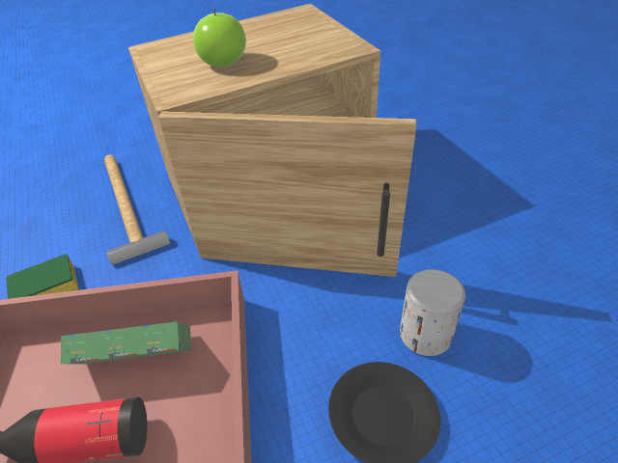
(1) What's the depth to the plate at pixel [384, 414], in cm? Number only.
Solution: 61.7
(2) depth from camera for the can at pixel [431, 312]
Answer in cm. Number only.
Solution: 60.7
(3) Which is closer: the bottle at pixel [73, 433], pixel [416, 281]?
Solution: bottle at pixel [73, 433]
(4) Depth of the box at pixel [126, 343] from the viewer, in cm? Number only.
Solution: 61.7
(5) For pixel [53, 394] and pixel [479, 22], which is farther from the camera?
Solution: pixel [479, 22]
(6) What's the camera's distance to pixel [151, 257], in cm? Number only.
Solution: 84.2
(7) Which has the lower depth value, pixel [109, 380] or pixel [295, 18]?
Solution: pixel [109, 380]
